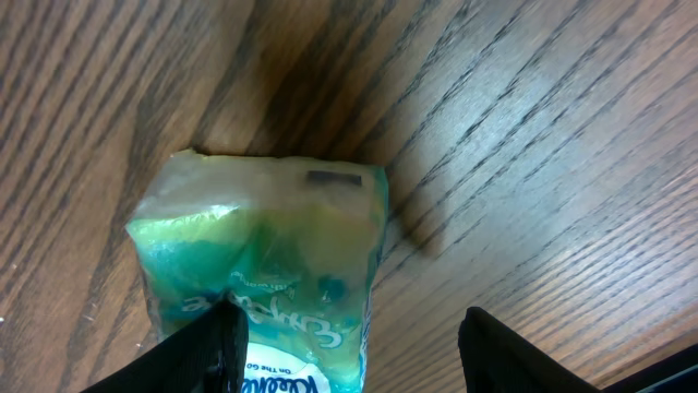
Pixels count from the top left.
Looking at the image, does the packet at x=255, y=229 sit to the right of the end effector?
Answer: Nope
up or down in the cam view to aim at the packet at x=255, y=229
Answer: Up
